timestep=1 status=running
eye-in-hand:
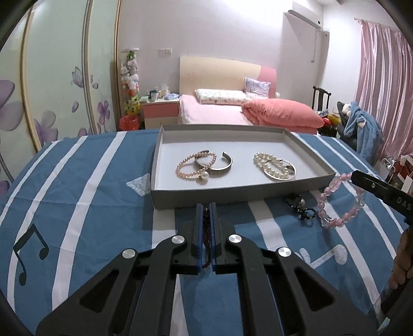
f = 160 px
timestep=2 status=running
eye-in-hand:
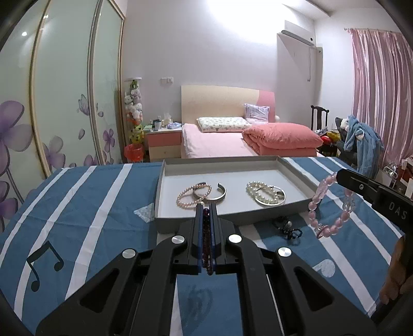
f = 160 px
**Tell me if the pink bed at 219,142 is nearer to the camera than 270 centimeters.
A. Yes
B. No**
A.

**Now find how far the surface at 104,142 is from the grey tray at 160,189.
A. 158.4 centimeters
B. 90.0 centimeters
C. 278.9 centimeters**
A.

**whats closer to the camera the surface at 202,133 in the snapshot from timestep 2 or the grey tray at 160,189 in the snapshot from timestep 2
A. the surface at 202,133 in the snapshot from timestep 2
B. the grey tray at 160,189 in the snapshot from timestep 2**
B.

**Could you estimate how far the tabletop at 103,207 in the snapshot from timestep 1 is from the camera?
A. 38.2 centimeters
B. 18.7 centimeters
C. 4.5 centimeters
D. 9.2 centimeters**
B.

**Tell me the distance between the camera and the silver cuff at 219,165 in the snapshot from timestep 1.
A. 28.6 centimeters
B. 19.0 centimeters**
A.

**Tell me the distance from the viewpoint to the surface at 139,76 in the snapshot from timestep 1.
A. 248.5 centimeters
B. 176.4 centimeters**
B.

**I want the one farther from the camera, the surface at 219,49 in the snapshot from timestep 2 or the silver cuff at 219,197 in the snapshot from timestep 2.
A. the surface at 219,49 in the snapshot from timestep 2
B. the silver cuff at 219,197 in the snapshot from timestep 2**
A.

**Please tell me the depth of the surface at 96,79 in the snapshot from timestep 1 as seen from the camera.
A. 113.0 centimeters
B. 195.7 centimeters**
A.

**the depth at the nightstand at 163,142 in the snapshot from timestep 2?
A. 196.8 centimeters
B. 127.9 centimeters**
A.

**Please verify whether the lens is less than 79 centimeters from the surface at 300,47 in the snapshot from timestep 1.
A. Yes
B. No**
B.

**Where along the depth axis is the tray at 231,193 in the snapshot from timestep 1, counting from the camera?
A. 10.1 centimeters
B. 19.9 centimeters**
B.

